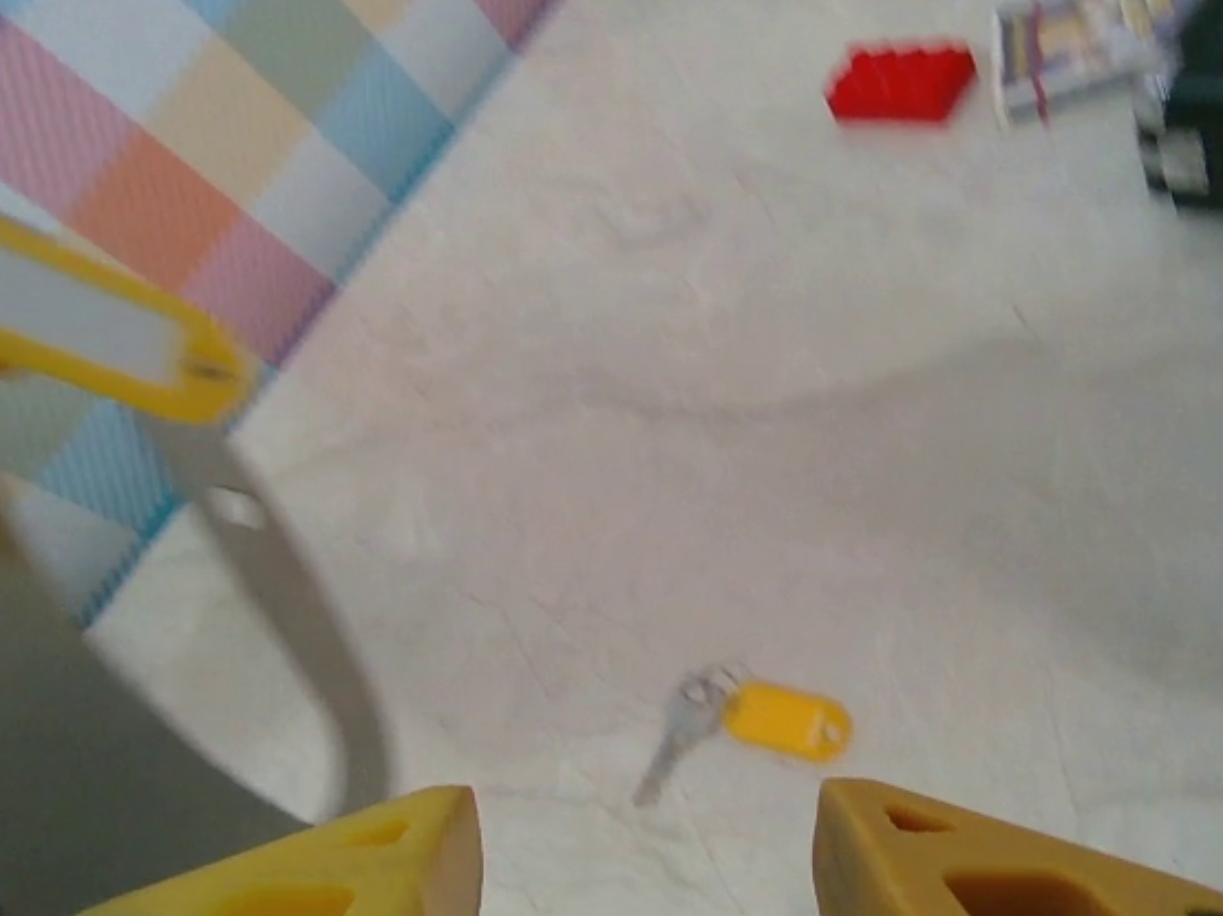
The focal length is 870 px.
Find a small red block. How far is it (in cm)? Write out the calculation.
Pixel: (892, 82)
Endpoints: (833, 82), (968, 82)
Size in pixels = 968 - 833 = 135 px
True size ≈ 6.5 cm
Depth = focal length × true size / size in pixels = 870 × 6.5 / 135 = 41.9 cm
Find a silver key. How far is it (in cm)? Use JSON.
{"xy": [696, 705], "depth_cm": 33.5}
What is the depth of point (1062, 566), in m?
0.284
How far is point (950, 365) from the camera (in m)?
0.343
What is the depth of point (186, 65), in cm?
61.5
